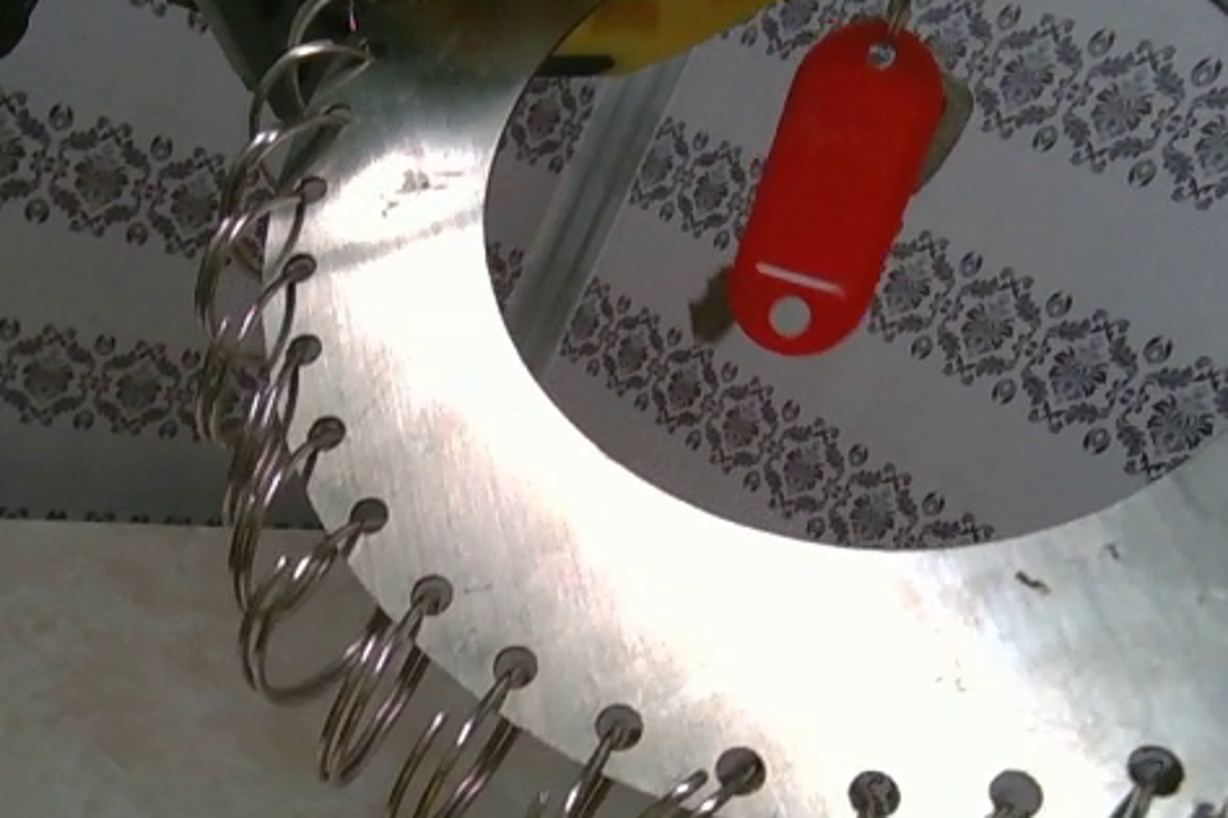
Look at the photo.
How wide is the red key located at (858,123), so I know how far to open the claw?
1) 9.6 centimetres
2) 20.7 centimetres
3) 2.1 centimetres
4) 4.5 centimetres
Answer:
3
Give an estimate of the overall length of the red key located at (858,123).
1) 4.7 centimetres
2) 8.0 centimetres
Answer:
1
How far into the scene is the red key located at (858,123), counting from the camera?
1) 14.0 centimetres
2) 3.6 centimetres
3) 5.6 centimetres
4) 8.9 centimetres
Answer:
1
